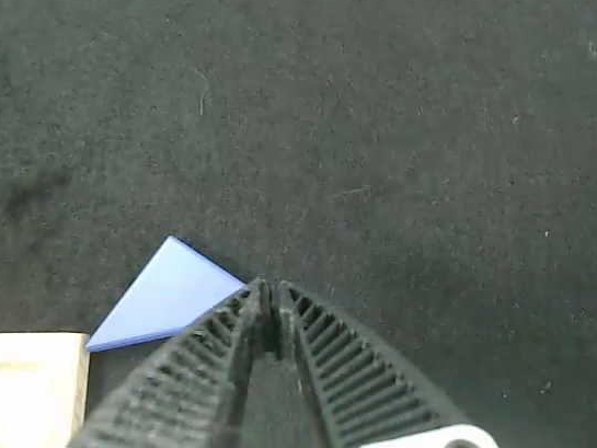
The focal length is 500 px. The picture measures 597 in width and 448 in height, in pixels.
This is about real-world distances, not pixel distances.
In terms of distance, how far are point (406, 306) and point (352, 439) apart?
0.337ft

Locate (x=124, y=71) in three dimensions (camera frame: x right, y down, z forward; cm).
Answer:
(-7.3, -6.4, 21.2)

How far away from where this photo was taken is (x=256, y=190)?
194 millimetres

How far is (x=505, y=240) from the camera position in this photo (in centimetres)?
18.5

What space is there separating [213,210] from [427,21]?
0.402 feet

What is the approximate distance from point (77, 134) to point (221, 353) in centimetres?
14.1

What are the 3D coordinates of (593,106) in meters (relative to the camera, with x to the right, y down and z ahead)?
(0.120, -0.048, 0.201)

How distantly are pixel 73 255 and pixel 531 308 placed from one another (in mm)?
169

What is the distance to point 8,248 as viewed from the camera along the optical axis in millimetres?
190

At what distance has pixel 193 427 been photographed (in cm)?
8.2

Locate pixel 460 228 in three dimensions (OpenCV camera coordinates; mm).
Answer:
(61, 2, 187)

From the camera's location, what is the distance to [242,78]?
20.9cm

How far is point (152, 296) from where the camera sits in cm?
17.4

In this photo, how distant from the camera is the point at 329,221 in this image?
0.190 metres

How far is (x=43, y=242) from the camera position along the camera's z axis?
0.191 m

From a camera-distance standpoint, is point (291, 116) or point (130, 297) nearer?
point (130, 297)

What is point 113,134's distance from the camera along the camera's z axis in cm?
20.3

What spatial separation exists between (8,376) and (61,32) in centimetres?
14.2

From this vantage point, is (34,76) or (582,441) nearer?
(582,441)

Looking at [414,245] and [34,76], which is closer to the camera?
[414,245]

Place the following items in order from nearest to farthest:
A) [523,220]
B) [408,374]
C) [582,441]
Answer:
[408,374] < [582,441] < [523,220]

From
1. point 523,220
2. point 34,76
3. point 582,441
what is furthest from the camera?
point 34,76

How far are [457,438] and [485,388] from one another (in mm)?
104
